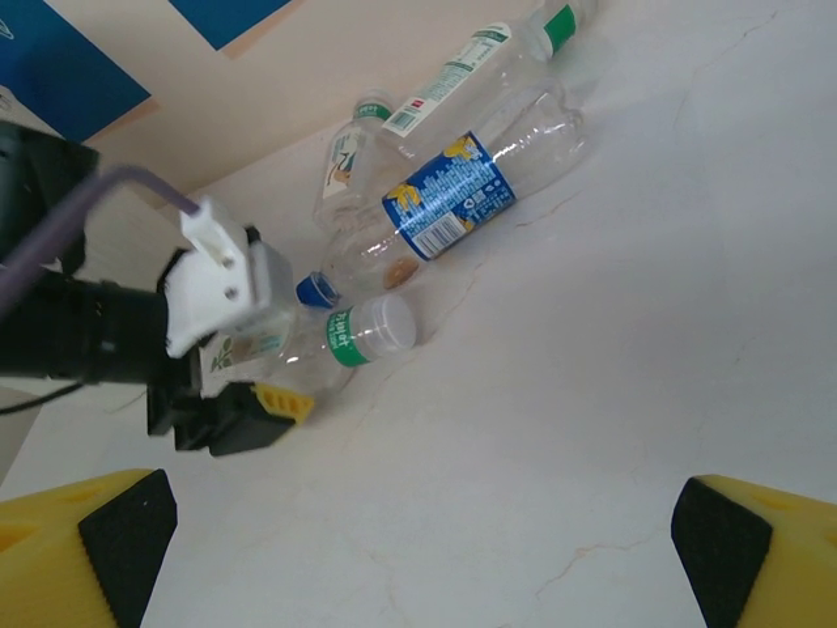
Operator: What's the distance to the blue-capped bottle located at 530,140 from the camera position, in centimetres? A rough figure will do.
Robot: 34 centimeters.
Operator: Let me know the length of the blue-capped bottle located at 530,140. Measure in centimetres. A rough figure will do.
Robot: 22 centimeters.
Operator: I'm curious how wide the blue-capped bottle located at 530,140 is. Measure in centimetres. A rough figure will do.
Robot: 5 centimeters.
